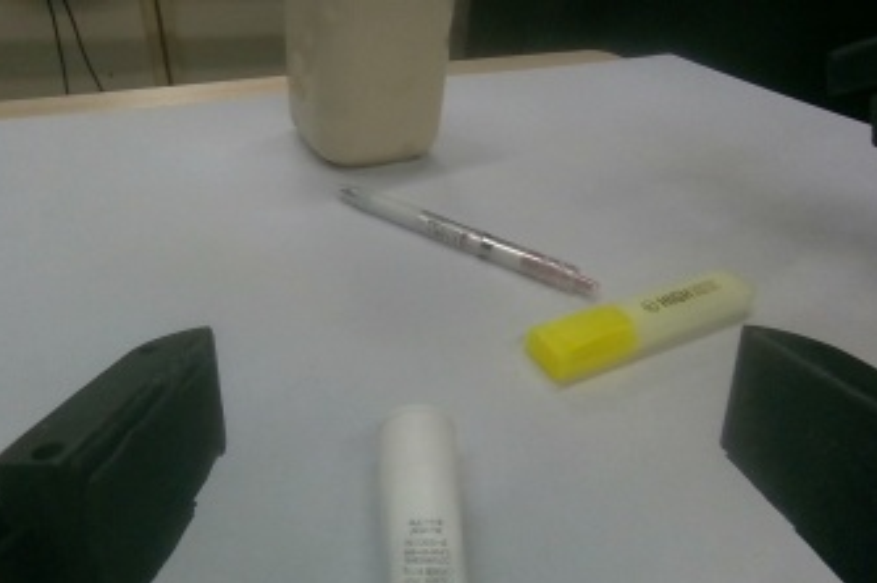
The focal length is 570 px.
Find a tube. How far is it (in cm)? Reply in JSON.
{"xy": [424, 523], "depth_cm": 14.5}
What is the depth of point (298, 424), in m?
0.196
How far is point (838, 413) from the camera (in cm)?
6.8
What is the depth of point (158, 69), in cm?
137.3
